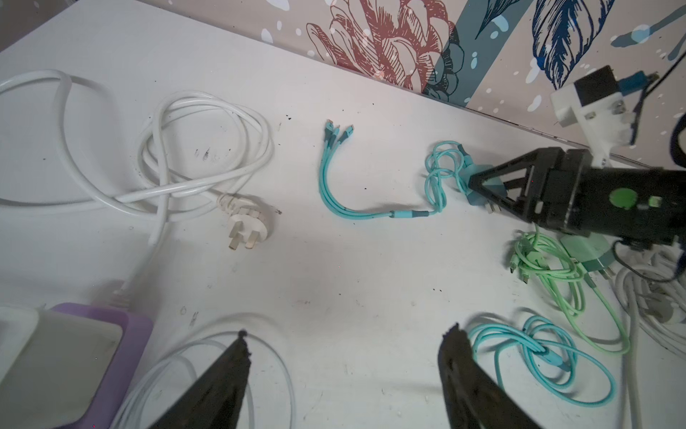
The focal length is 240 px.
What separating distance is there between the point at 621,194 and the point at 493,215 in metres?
0.129

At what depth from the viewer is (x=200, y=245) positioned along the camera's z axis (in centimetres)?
21.4

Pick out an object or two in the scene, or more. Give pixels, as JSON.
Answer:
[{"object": "coiled white cord", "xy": [166, 156]}]

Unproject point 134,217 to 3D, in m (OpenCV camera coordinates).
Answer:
(-0.182, 0.002, 0.210)

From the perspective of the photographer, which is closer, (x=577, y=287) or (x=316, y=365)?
(x=316, y=365)

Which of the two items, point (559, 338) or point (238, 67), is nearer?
point (559, 338)

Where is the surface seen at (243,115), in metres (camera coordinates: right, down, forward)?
(-0.115, -0.107, 0.277)

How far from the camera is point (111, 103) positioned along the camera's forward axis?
0.255 m

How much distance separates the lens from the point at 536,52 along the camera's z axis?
1.227 feet

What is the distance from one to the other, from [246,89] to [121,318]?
0.873 ft

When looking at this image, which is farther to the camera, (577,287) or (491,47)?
(491,47)

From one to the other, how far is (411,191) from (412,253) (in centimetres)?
7.8

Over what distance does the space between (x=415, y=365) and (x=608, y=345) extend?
0.781ft

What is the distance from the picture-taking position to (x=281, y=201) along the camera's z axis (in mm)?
253

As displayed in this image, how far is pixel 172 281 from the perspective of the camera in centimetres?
19.7

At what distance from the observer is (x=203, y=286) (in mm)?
201

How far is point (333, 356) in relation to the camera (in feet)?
0.661

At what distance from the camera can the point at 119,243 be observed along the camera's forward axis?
0.652 feet
